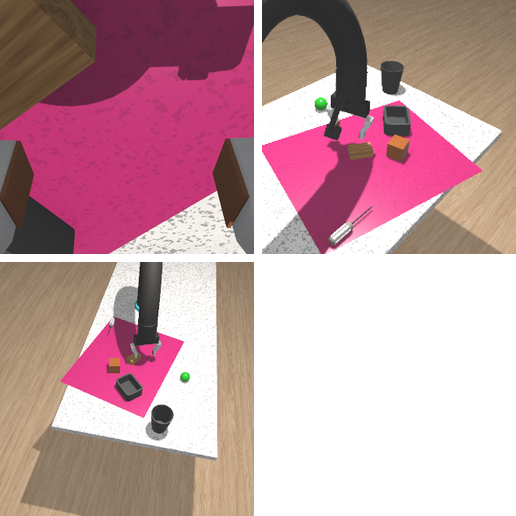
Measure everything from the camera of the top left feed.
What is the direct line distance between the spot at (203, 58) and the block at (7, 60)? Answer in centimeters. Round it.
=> around 8 centimetres
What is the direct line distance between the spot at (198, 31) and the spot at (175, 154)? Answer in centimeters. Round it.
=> around 8 centimetres
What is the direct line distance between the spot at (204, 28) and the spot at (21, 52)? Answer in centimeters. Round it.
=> around 7 centimetres
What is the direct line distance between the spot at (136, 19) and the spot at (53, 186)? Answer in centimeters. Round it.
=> around 13 centimetres
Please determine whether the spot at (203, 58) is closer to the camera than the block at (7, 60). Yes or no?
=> no
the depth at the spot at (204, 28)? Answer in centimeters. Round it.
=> around 12 centimetres
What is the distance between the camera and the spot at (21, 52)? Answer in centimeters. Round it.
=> around 9 centimetres
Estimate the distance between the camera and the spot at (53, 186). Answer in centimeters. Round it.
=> around 20 centimetres
